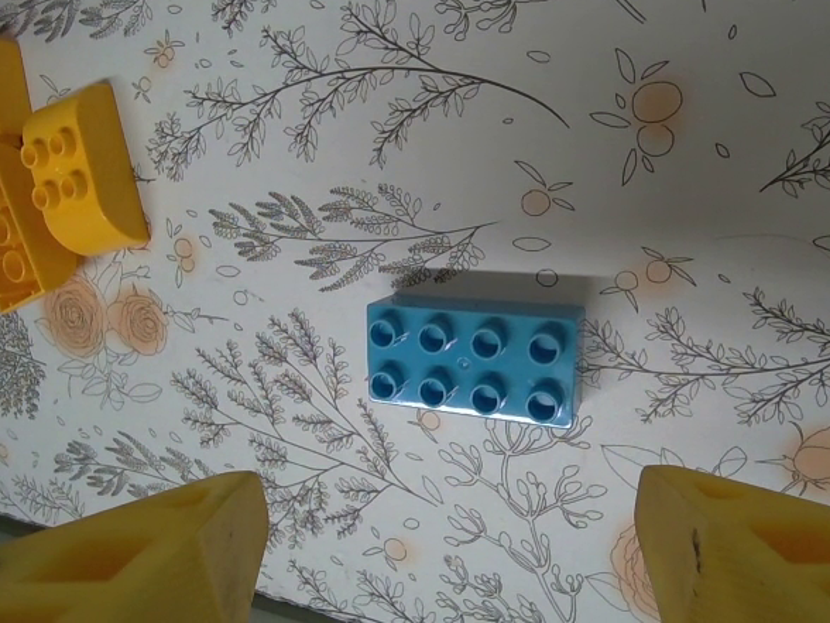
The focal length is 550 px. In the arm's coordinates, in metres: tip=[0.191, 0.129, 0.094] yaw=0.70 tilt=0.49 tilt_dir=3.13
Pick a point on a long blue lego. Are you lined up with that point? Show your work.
Long blue lego: pixel (476, 358)
Going straight down, the gripper lands at: (534, 384)
Gap right in the image ≈ -0.018 m
Gap up in the image ≈ 0.006 m
Image right, in the arm's axes = (cos(yaw), sin(yaw)) = (cos(0.70), sin(0.70)) = (0.765, 0.644)
Image up, in the arm's axes = (-sin(yaw), cos(yaw)) = (-0.644, 0.765)
Move = gap right × image right + gap up × image up = -0.018 × (0.765, 0.644) + 0.006 × (-0.644, 0.765) = (-0.018, -0.007) m
New position = tip + move = (0.191, 0.129) + (-0.018, -0.007) = (0.173, 0.122) m
Distance to move = √((-0.018)² + (-0.007)²) = 0.019 m
Lined up (within 0.02 m)? 0.019 < 0.02, so yes
